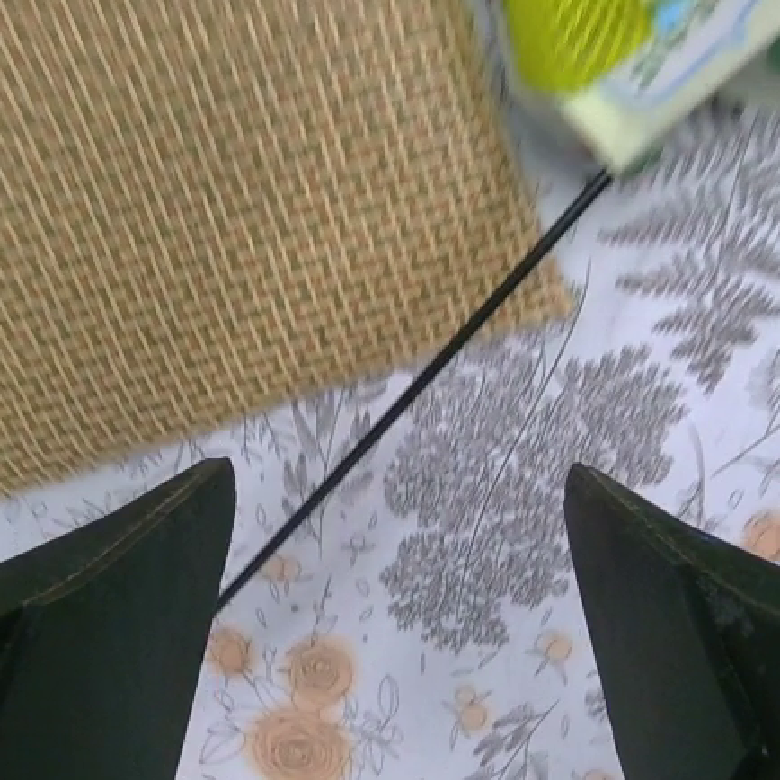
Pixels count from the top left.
Operator: Hey, is the fabric @ <166, 198> within 30 centimetres of your fingertips right now?
Robot: yes
Operator: Along the gripper's pointing direction, would the thin black pole lie beyond a 20 centimetres advance?
Robot: no
Operator: For the thin black pole, what's the left/right correction for the gripper? Answer in centimeters. Just the number. Use signs: + is right.
Robot: 6.2
